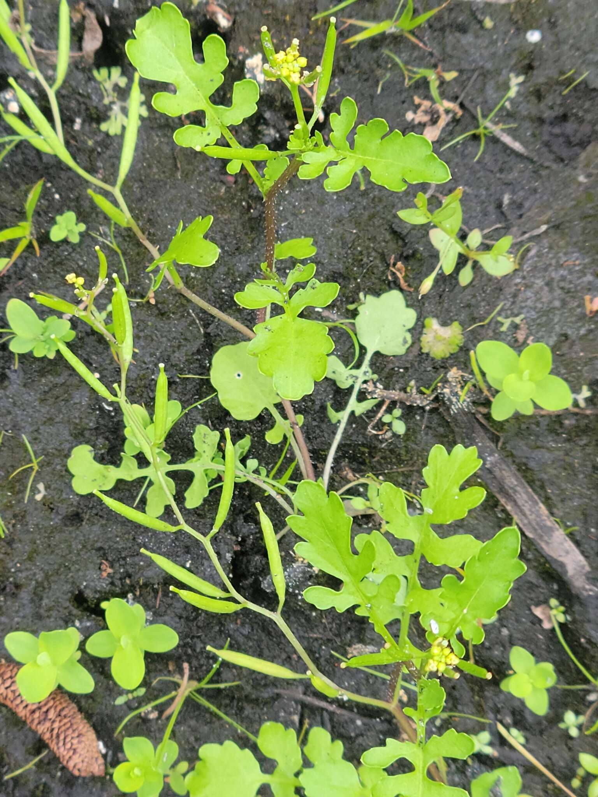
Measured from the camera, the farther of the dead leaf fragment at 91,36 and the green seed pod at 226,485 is the dead leaf fragment.
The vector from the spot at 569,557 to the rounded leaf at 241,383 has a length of three inches.
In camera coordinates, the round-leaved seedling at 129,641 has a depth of four inches.
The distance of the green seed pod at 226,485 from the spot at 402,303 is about two inches.
